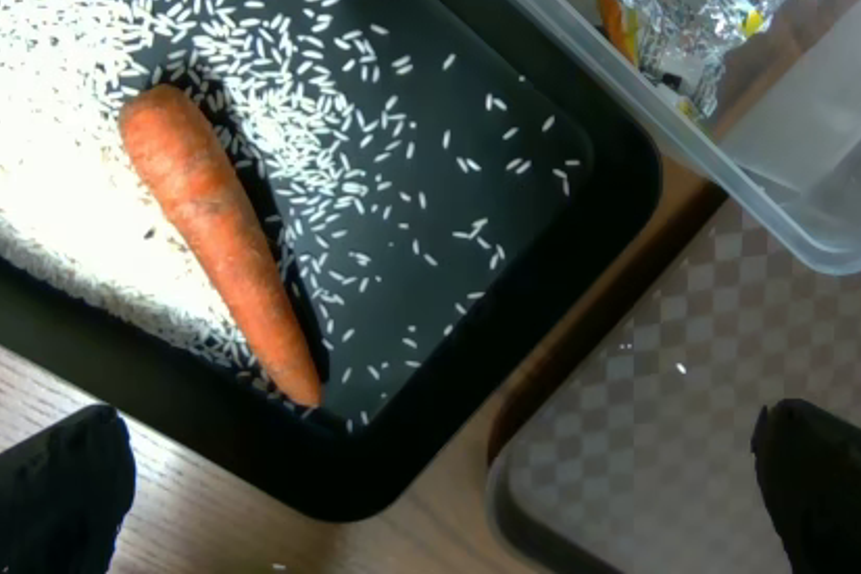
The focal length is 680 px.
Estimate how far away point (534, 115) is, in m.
0.263
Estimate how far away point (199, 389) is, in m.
0.266
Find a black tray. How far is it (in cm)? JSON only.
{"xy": [338, 472], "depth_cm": 28.3}
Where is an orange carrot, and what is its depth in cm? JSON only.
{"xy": [171, 145], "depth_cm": 21.8}
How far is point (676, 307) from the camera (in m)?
0.297
